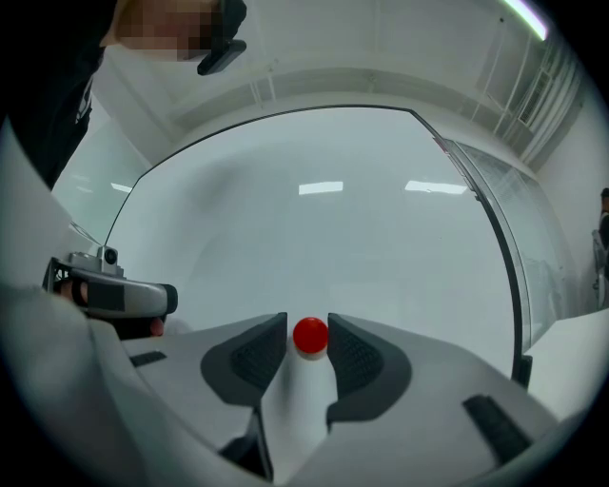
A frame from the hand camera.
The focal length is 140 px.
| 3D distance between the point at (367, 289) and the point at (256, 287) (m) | 0.114 |
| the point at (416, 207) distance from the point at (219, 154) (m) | 0.404 |
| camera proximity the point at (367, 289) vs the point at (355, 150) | point at (367, 289) |
